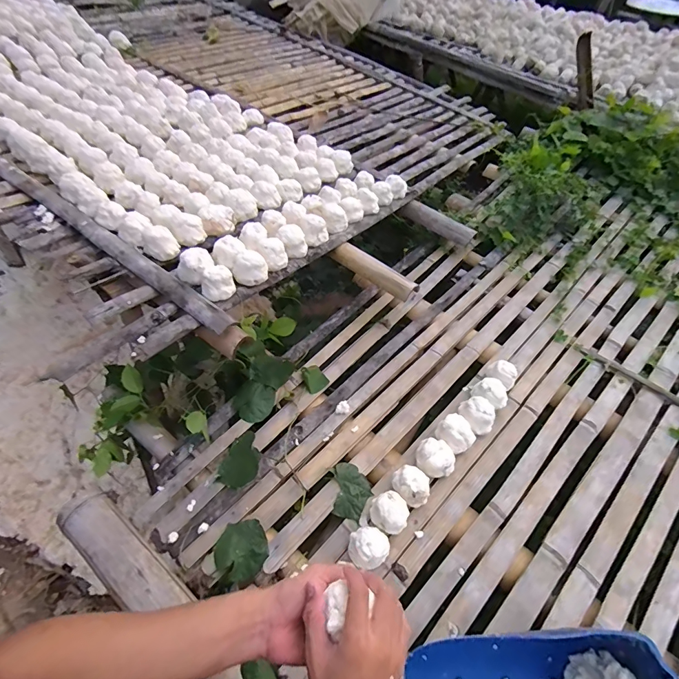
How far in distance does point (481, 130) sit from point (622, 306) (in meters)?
0.973

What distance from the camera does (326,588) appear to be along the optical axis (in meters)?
0.422

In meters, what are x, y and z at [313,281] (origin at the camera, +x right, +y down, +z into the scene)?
(-0.129, -0.287, 1.938)

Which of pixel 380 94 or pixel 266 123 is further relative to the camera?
pixel 380 94

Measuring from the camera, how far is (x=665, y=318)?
3.437 ft

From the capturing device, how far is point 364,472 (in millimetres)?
786

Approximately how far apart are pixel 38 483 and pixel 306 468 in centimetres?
88.3

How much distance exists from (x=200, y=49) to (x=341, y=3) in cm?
96.8

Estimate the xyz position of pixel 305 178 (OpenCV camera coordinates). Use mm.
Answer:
(-97, -459, 1108)

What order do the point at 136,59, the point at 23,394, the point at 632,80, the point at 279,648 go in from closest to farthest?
the point at 279,648, the point at 23,394, the point at 136,59, the point at 632,80

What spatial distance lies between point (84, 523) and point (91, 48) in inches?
66.31

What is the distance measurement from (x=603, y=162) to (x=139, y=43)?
193.0 cm

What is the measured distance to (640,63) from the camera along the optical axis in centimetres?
201.5

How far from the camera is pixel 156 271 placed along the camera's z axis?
785mm

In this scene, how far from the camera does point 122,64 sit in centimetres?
141.4

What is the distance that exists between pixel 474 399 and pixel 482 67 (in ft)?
7.098

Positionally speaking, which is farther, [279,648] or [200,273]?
[200,273]

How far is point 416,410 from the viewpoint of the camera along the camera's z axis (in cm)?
87.9

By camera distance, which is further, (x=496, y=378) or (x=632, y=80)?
(x=632, y=80)

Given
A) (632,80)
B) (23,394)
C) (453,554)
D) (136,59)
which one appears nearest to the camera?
(453,554)

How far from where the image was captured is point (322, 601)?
1.322ft

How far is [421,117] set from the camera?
5.476 ft

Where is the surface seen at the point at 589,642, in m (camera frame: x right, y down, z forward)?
(0.382, 0.464, 0.594)
